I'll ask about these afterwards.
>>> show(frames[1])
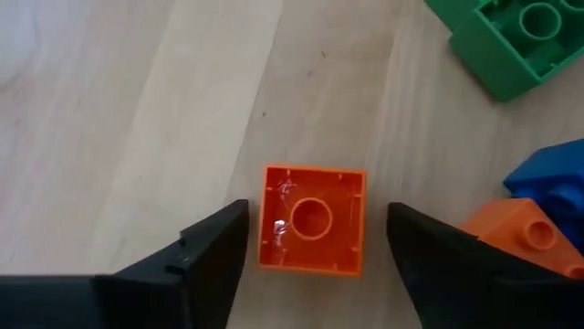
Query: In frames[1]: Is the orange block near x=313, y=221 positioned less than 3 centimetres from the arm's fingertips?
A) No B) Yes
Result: B
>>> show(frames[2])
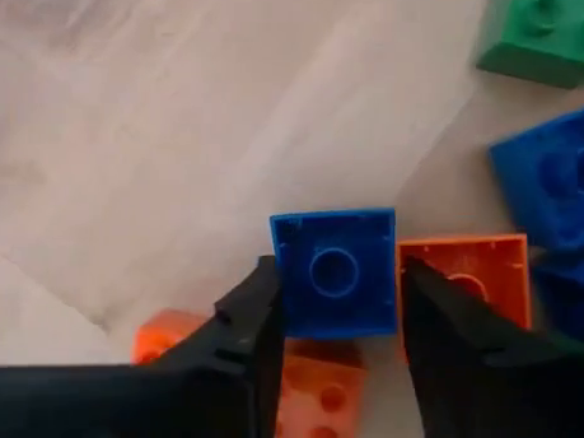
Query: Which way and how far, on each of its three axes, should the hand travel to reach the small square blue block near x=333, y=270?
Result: 0.1 centimetres to the left, 0.8 centimetres up, 0.7 centimetres back
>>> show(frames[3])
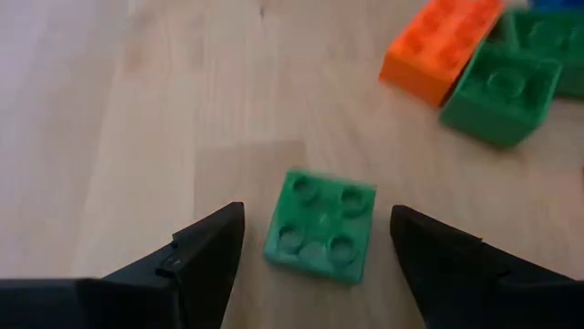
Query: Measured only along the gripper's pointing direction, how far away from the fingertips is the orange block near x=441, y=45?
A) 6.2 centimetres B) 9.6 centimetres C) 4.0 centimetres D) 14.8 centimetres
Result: C
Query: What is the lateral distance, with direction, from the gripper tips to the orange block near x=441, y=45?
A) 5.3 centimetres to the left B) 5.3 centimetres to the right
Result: B
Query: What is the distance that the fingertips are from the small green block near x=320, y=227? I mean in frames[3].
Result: 0.9 centimetres
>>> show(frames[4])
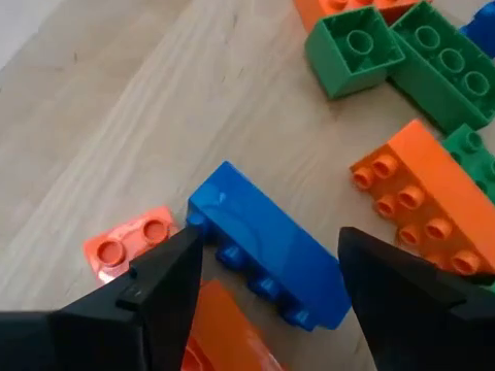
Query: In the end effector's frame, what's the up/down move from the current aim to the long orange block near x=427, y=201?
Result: 0.7 centimetres up
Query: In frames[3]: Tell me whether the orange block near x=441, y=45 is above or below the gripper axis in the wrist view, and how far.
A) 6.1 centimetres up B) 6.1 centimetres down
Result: A
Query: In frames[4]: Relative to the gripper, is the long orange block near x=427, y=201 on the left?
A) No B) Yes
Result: A
